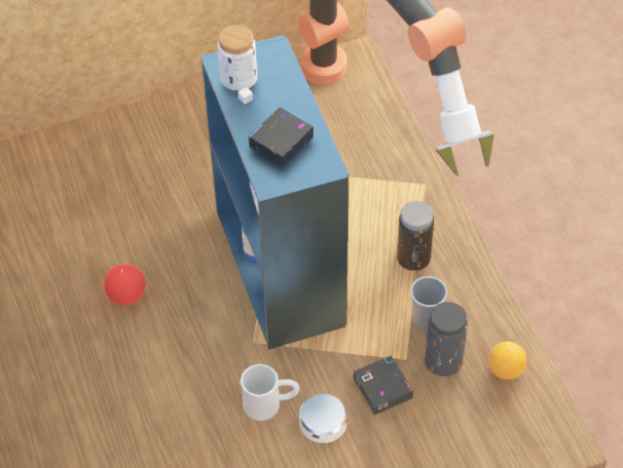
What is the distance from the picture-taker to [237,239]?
2921mm

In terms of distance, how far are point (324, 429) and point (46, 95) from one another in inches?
37.98

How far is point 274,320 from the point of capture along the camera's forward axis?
271.0cm

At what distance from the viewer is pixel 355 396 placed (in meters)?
2.720

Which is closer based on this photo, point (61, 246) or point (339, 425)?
point (339, 425)

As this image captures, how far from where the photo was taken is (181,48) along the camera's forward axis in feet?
10.303

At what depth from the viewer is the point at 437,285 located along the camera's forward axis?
9.065ft

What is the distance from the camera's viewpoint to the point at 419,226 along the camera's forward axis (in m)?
2.767

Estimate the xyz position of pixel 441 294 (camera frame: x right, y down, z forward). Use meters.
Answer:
(0.239, 0.112, 2.768)

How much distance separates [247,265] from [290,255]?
0.327 metres

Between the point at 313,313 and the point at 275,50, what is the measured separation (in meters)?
0.482

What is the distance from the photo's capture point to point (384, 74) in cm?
318.4

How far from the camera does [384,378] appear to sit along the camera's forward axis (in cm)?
271.1

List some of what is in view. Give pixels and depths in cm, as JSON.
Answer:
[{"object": "box", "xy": [280, 136], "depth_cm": 246.4}, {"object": "can", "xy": [323, 418], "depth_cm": 265.3}]

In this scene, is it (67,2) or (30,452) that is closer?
(30,452)

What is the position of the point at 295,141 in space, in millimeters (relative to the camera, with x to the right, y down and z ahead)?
(-26, -150, 2457)

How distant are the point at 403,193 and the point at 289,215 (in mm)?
562

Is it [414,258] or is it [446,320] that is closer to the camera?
[446,320]
